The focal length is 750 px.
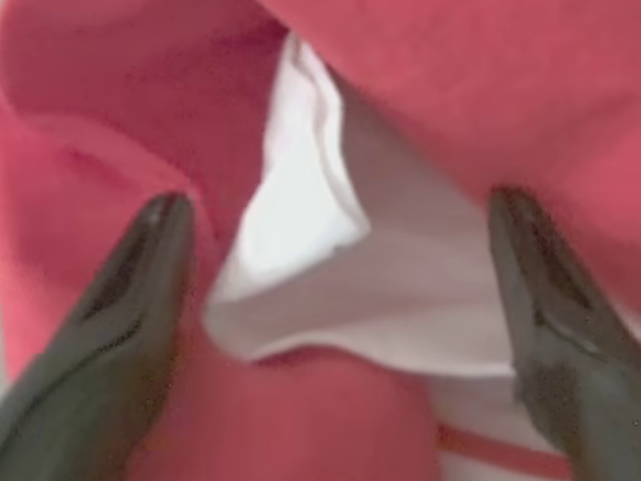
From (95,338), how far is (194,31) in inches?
1.68

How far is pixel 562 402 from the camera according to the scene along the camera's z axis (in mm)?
79

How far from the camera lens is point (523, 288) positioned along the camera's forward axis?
0.086 m

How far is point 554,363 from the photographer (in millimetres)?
79

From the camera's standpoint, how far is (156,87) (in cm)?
10.3

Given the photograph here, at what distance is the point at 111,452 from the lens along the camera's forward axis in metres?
0.075

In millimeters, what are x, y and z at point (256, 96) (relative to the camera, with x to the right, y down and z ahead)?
(-9, -21, 108)

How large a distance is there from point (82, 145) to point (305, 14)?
0.038 meters

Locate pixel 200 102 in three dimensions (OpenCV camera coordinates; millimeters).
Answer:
(-17, -20, 105)

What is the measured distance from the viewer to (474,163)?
0.317 feet

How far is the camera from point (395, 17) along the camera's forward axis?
0.086 meters

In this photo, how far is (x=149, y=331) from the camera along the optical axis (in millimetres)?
82

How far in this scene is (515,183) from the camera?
101 mm

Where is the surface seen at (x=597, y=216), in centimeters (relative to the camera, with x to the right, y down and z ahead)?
(3.8, -0.3, 10.0)
